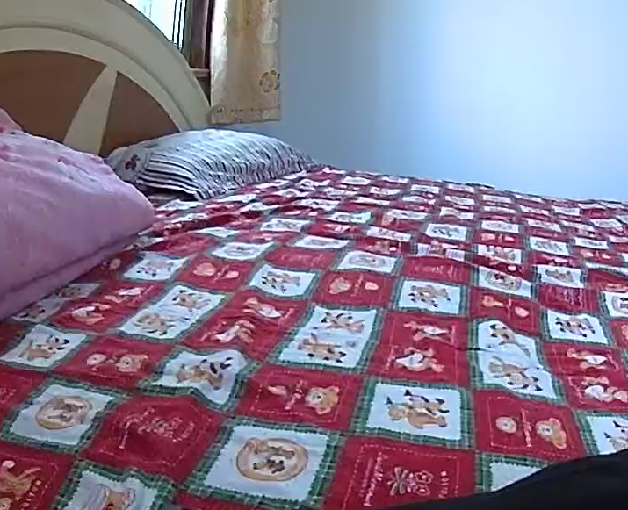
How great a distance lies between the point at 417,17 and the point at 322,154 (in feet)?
2.599

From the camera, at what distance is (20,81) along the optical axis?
1.000 meters

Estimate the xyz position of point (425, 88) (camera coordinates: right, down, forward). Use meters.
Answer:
(0.480, -0.782, 2.364)

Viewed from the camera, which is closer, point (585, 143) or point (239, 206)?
point (239, 206)

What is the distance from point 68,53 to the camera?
112.3 centimetres

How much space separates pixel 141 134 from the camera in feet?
4.919

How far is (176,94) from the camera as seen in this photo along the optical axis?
163.8 centimetres

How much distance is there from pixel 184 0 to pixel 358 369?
1779 millimetres

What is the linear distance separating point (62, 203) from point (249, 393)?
414 mm

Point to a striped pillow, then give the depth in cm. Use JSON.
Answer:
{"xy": [212, 170], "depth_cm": 127.5}

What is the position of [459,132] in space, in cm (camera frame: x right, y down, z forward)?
(64.7, -57.9, 238.1)

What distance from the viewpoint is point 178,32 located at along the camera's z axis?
183.5 cm

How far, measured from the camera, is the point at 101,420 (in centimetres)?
39.5

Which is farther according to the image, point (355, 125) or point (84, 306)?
point (355, 125)

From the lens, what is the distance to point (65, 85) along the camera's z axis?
114.5 centimetres

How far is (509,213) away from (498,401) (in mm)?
835

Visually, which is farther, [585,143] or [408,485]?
[585,143]

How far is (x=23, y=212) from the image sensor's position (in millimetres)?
598
